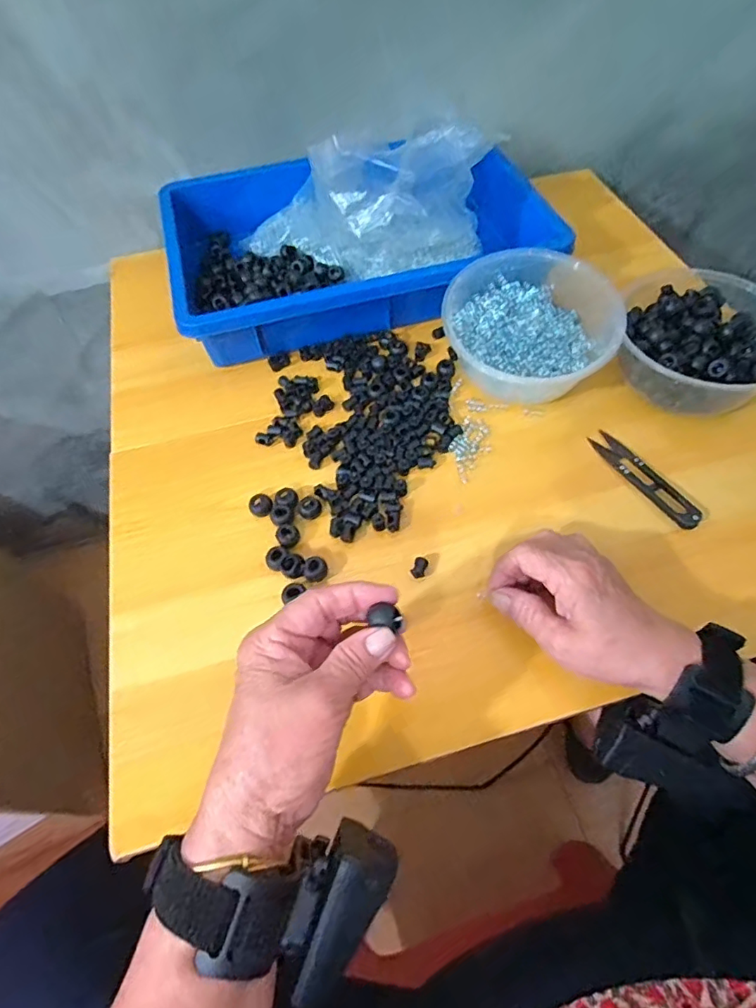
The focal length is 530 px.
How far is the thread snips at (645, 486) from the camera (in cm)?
40.5
